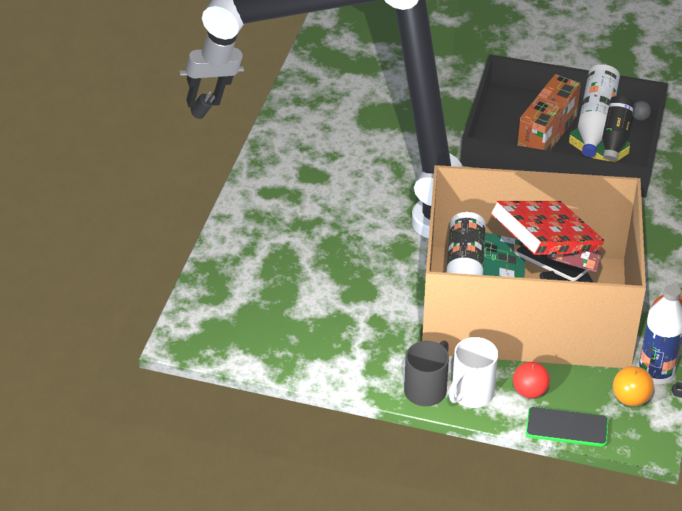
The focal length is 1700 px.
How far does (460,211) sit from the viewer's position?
3407mm

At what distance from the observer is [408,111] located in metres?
3.79

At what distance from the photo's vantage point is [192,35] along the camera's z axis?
4.98 metres

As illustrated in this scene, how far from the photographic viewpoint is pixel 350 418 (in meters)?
3.95

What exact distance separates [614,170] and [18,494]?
1.49 m

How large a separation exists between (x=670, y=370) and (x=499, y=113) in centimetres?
83.1

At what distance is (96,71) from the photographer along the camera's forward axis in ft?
15.96

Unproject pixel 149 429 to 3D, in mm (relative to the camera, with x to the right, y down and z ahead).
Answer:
(-441, 402, 3928)

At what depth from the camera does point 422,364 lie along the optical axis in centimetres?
321.6

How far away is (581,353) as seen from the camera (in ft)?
10.61

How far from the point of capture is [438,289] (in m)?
3.15

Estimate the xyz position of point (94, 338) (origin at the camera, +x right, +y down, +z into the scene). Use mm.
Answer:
(-596, 201, 4131)

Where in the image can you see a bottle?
[663,336]

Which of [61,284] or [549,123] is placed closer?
[549,123]

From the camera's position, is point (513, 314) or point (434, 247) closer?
point (513, 314)

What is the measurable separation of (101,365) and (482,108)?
1.10 m

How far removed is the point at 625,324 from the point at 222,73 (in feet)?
3.13
